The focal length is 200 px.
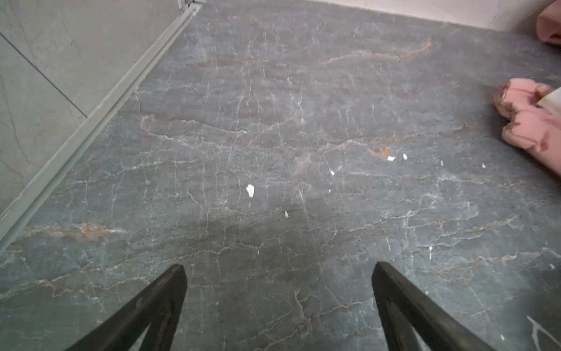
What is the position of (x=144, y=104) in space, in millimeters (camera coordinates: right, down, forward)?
(-140, -61, 202)

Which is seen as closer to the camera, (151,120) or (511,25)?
(151,120)

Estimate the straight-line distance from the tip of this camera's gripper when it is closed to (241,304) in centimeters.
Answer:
4.8

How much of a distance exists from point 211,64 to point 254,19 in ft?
0.372

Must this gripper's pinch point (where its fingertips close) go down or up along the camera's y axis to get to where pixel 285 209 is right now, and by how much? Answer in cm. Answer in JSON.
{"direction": "up", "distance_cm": 2.1}

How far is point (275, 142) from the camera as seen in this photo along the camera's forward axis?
0.184 metres

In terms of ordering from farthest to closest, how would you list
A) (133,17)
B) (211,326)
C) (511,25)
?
(511,25), (133,17), (211,326)

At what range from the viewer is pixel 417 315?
2.51 inches

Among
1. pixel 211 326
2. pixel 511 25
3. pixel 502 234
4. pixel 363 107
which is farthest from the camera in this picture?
pixel 511 25

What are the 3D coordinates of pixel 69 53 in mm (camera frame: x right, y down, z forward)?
(-225, -114, 207)

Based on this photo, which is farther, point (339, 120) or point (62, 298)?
point (339, 120)

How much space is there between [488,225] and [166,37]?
0.450m

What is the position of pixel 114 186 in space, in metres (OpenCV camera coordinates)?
(-0.134, 0.014, 0.158)

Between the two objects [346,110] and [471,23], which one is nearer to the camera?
[346,110]

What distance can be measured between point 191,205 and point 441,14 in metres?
0.485

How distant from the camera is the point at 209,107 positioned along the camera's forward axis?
20.2 centimetres

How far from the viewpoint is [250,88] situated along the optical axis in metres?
0.218

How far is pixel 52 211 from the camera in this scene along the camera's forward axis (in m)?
0.146

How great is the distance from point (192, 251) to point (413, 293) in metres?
0.129

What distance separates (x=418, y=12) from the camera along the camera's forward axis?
1.125 ft

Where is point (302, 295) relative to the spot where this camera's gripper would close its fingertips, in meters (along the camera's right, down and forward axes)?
(0.015, 0.026, 0.033)

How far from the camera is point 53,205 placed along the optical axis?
0.148 meters

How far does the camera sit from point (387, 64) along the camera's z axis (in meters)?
0.251

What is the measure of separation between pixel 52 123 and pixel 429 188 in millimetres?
371

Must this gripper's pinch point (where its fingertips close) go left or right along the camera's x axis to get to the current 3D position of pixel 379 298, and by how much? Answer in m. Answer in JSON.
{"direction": "right", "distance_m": 0.045}

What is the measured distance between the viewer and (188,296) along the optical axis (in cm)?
12.5
